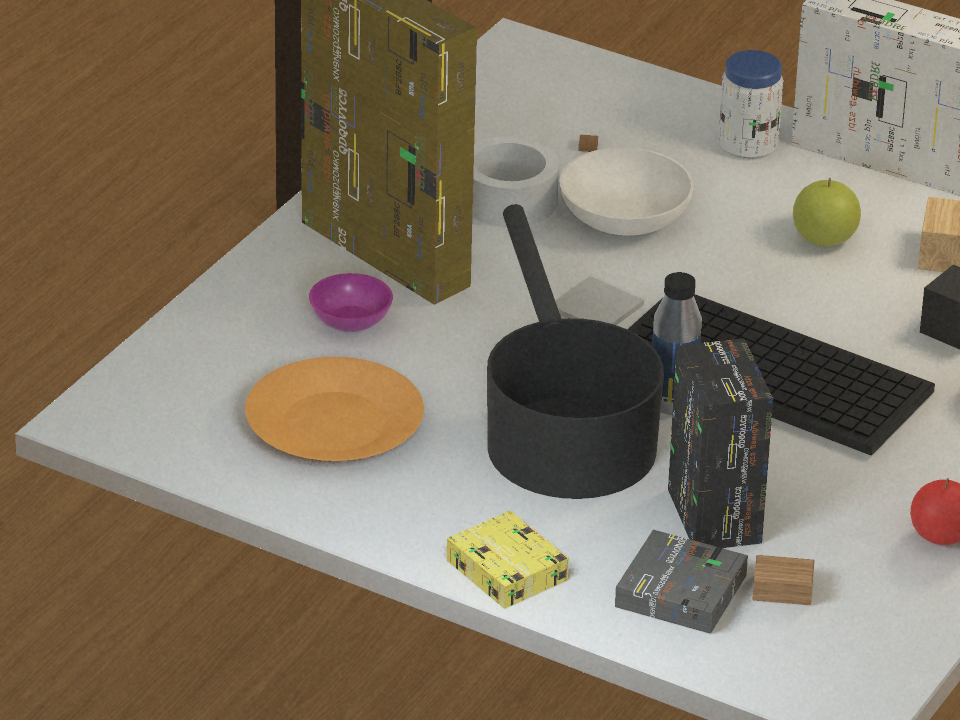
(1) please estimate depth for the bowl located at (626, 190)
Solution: Maybe 14.2 ft.
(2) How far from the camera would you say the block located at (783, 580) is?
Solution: Approximately 12.3 ft.
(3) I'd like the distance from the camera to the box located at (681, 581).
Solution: 12.3 ft.
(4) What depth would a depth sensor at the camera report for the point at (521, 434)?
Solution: It's about 12.7 ft away.
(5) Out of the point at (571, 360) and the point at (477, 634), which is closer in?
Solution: Looks like the point at (571, 360).
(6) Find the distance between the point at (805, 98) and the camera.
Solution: About 14.4 ft from the camera.
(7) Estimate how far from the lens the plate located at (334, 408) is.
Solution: I'd say 13.1 ft.
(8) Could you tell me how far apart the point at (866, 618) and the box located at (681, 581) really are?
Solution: About 0.6 ft.
